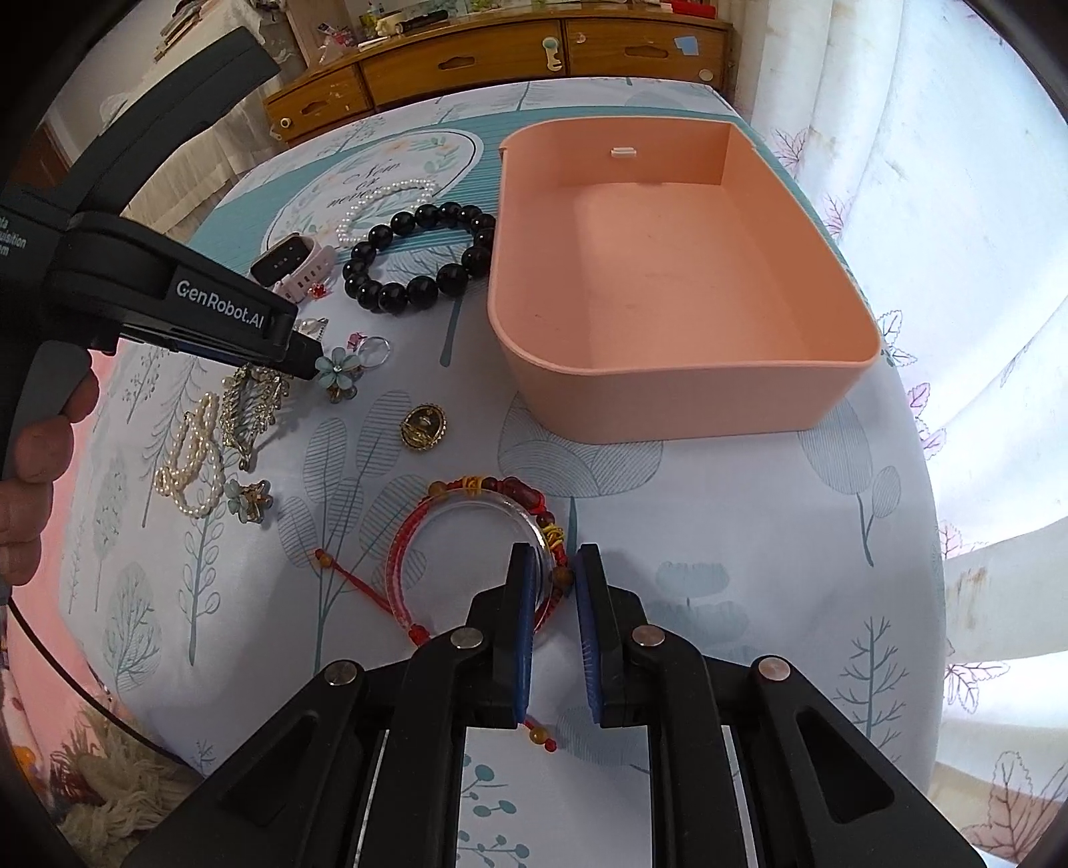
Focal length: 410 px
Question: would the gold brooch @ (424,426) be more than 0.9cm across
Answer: yes

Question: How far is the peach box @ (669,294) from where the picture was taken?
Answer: 17.0cm

